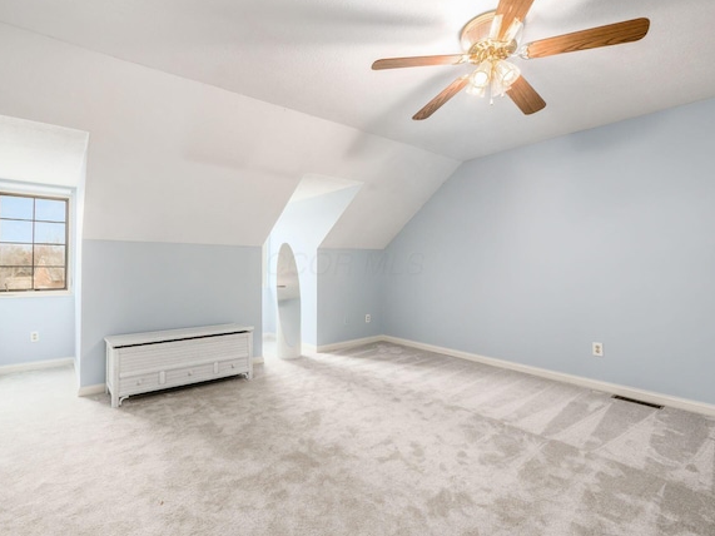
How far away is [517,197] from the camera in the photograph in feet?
13.3

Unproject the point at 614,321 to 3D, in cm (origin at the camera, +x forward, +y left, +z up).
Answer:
(341, -230, -48)

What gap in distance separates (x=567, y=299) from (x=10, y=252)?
5.95m

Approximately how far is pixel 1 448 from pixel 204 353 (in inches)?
57.3

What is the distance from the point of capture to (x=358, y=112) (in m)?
3.00

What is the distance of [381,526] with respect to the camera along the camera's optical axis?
1.69 meters

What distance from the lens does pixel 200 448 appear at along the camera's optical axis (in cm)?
233

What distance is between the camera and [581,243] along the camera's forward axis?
3603 millimetres

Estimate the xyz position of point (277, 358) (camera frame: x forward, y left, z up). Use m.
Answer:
(4.46, 0.98, -1.10)

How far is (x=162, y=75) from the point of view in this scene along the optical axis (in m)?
2.35

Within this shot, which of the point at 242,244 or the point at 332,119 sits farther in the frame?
the point at 242,244

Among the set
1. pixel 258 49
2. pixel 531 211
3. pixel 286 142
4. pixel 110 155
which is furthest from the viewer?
pixel 531 211

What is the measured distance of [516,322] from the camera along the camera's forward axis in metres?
4.08

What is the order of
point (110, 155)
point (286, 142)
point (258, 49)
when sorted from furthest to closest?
1. point (286, 142)
2. point (110, 155)
3. point (258, 49)

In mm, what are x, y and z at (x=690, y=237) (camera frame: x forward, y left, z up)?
(3030, -2641, 247)

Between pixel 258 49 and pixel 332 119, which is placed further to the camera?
pixel 332 119

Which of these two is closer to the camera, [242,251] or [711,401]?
[711,401]

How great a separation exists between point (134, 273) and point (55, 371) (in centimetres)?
165

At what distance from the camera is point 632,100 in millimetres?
2924

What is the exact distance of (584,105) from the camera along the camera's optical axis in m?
2.99

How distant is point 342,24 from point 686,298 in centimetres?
330

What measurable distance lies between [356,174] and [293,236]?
5.50 ft

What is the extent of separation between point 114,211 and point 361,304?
10.7 feet
